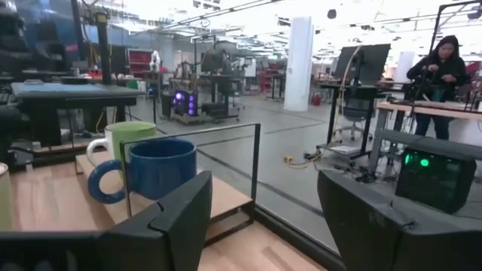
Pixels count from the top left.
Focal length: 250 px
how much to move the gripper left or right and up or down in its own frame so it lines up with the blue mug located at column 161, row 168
Go 13 centimeters to the left and 11 centimeters down.
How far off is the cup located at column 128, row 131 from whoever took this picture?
42 centimeters or so.
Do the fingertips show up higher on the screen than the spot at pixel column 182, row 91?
No.
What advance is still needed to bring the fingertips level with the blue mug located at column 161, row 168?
It's 22 centimeters.
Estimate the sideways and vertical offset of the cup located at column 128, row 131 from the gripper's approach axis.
The alignment correction needed for the cup located at column 128, row 131 in gripper coordinates is 21 centimeters to the left and 8 centimeters down.
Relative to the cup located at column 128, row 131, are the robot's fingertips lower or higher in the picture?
In the picture, the robot's fingertips appear lower than the cup located at column 128, row 131.
